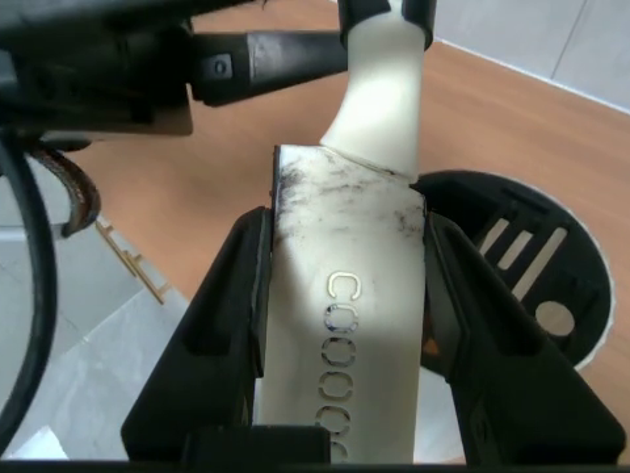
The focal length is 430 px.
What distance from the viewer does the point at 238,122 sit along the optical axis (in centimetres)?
68.4

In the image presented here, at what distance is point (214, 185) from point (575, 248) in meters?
0.46

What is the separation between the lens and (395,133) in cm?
13.2

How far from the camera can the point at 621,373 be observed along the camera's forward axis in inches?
16.04

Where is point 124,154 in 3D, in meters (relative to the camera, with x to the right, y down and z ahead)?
(-0.295, -0.127, 0.660)

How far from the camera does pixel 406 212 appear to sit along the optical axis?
5.10 inches

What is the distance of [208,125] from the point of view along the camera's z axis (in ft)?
2.25

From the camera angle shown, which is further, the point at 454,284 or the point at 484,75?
the point at 484,75

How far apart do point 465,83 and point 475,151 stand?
147mm

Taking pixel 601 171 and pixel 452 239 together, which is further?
pixel 601 171

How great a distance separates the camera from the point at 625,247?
49.1 centimetres

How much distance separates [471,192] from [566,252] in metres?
0.07

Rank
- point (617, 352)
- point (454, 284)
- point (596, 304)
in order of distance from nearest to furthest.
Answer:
point (454, 284), point (596, 304), point (617, 352)

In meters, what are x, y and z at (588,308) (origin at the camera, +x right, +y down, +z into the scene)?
(0.150, 0.039, 0.234)

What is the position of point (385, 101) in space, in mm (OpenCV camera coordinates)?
(21, -41, 131)

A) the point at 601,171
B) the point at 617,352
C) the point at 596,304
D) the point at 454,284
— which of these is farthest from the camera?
the point at 601,171

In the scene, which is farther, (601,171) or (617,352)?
(601,171)

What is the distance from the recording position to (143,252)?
1.767 ft

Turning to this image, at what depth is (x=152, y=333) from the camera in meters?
1.37

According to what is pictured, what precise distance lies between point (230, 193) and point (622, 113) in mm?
555

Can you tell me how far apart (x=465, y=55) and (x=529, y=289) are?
0.60 m

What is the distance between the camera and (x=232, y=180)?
605mm

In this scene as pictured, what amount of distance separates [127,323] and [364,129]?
143.9 cm
